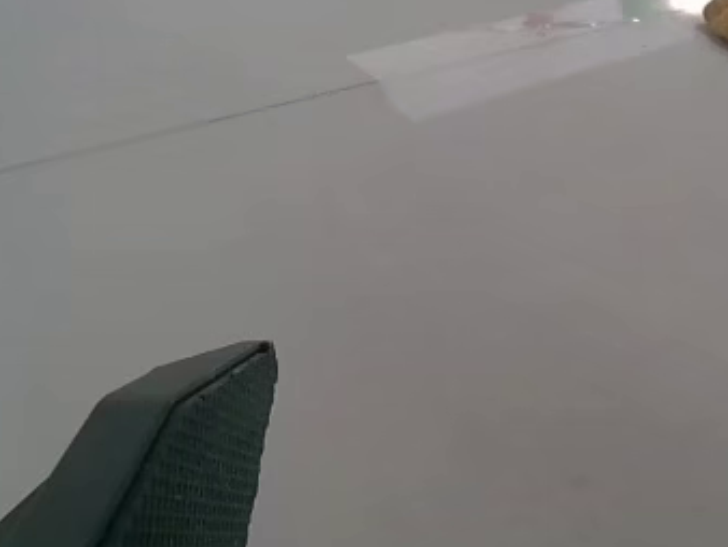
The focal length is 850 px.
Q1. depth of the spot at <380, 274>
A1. Around 265 millimeters.

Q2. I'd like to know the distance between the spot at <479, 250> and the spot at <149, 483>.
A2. Approximately 213 millimeters.

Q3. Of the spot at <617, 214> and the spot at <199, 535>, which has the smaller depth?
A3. The spot at <199, 535>, I think.

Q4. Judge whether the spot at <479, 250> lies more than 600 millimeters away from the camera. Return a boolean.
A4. false

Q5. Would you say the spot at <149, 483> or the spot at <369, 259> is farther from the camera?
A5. The spot at <369, 259>, by depth.

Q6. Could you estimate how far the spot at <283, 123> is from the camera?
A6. I'd estimate 336 millimeters.

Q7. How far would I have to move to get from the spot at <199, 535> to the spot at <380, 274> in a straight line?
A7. Best guess: 189 millimeters.

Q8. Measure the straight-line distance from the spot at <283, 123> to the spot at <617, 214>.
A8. About 131 millimeters apart.

